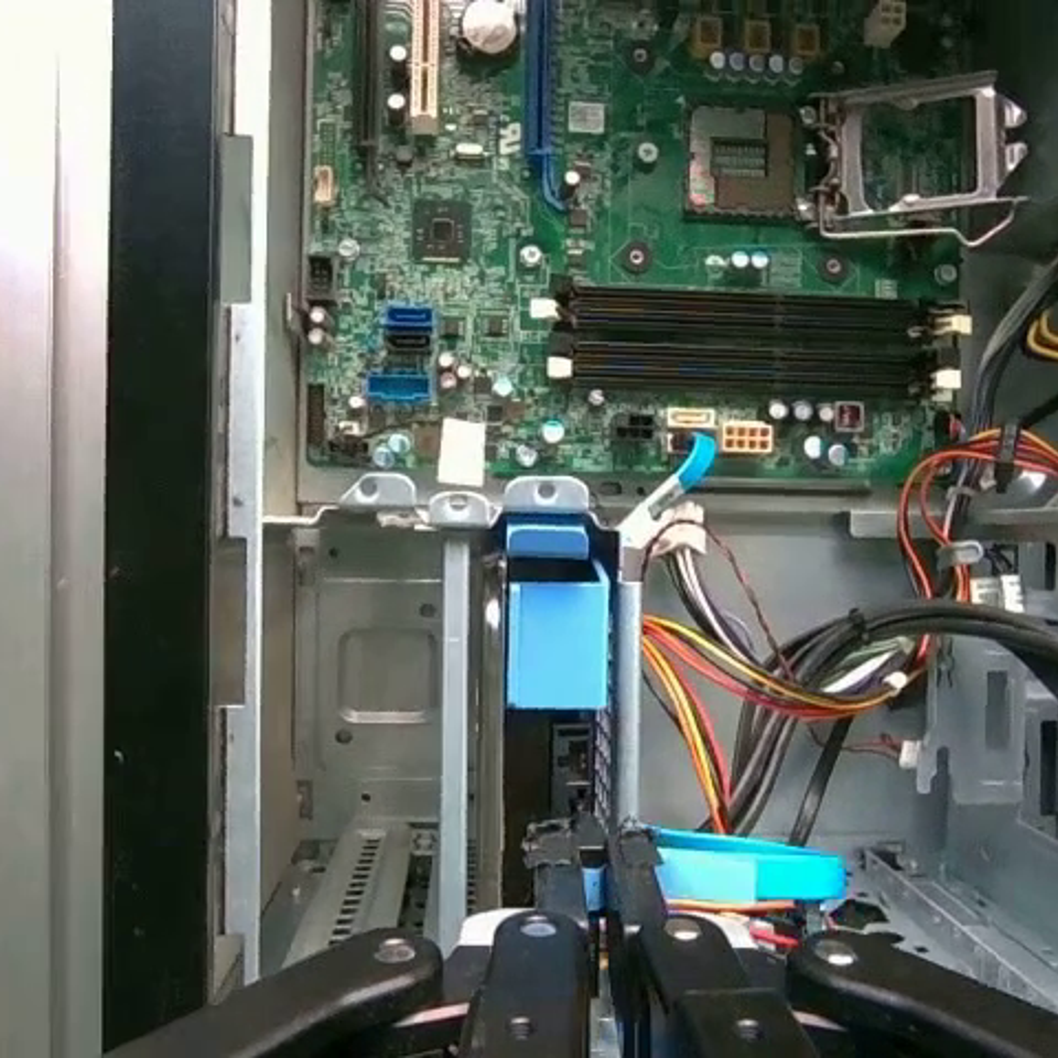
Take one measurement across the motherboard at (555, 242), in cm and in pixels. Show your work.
Physical size ≈ 24.3 cm
Edges: (307, 242), (962, 242)
Size in the image = 962 − 307 = 655 px
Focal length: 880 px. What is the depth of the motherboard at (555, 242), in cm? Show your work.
Distance = focal length × physical size ÷ size in the image = 880 × 24.3 ÷ 655 = 32.6 cm
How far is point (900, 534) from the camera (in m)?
0.318
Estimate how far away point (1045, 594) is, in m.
0.278
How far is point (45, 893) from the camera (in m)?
0.323
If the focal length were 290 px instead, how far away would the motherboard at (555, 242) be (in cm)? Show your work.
Distance = focal length × physical size ÷ size in the image = 290 × 24.3 ÷ 655 = 10.8 cm
